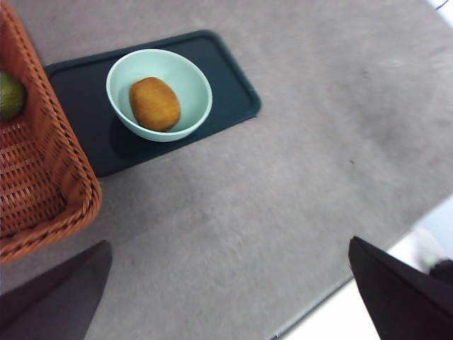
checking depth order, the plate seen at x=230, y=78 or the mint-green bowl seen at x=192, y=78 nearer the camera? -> The mint-green bowl is closer.
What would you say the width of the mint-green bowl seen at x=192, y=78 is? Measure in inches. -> Best guess: 5.0 inches.
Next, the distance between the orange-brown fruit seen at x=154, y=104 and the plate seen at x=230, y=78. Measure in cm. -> I'd say 15.4 centimetres.
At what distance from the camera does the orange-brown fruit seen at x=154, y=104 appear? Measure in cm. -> Approximately 38.5 centimetres.
